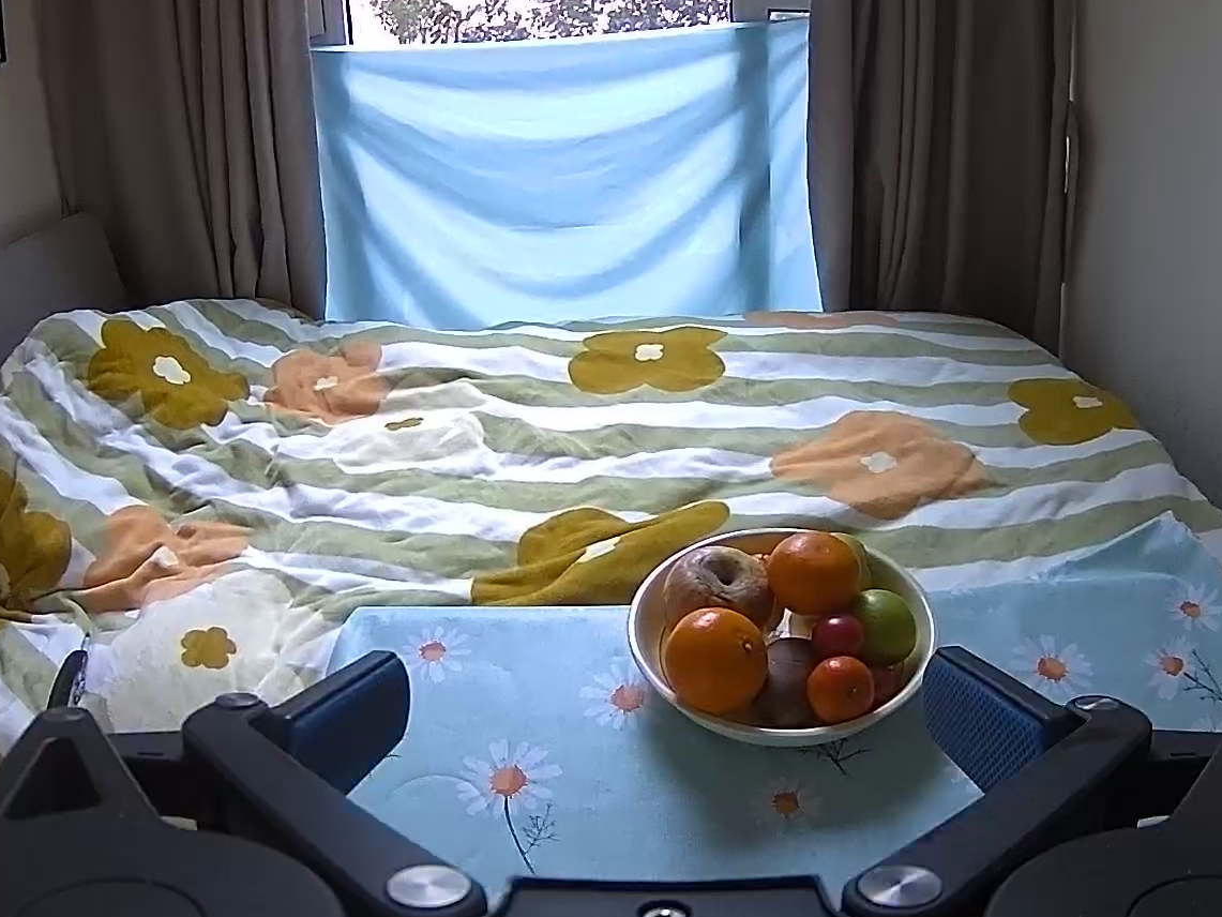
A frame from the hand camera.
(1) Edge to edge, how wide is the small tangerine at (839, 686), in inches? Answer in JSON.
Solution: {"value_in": 1.5}
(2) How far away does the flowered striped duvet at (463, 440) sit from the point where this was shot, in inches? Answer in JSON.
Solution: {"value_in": 45.7}
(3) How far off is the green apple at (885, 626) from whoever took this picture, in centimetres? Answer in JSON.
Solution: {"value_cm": 47.1}
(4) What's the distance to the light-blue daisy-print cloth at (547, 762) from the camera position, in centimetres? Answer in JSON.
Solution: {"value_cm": 45.2}
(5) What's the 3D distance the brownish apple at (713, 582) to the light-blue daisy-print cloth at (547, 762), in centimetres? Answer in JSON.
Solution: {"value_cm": 14.9}
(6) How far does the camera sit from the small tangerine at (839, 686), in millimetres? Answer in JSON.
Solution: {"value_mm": 429}
